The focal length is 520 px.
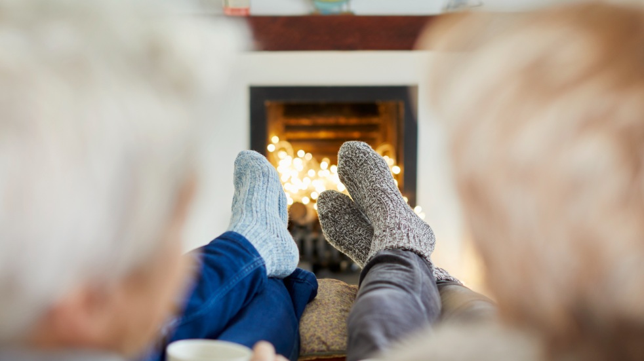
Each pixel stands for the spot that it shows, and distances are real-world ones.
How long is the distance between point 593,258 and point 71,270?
0.27 meters

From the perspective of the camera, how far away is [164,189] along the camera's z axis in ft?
0.94

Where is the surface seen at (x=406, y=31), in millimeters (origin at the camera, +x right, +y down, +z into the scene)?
(352, -622, 2158)

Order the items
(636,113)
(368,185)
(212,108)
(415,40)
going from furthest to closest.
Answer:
1. (415,40)
2. (368,185)
3. (212,108)
4. (636,113)

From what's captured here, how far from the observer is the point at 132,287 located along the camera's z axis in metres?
0.30

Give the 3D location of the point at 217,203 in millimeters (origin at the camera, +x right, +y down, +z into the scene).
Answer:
(-475, 104, 2346)

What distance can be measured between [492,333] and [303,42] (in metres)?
2.01

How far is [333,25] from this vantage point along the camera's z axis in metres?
2.14

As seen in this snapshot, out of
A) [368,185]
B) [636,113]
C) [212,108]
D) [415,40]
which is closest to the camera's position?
[636,113]

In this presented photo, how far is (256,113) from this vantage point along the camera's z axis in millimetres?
2301

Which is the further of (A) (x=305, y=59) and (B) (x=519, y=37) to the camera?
(A) (x=305, y=59)

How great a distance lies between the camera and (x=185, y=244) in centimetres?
32

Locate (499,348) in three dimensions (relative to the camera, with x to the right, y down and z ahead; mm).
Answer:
(93, 88, 271)

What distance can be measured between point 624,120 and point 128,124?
248 mm

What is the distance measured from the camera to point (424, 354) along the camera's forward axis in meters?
0.28

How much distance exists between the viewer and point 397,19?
7.02ft

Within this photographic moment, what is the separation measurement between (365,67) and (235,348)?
79.5 inches

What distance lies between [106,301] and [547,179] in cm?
24

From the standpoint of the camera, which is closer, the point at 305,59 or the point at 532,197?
the point at 532,197

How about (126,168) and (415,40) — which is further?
(415,40)

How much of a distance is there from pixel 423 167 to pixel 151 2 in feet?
6.92

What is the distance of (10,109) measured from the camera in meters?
0.26

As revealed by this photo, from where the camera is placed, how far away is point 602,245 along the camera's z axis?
251mm
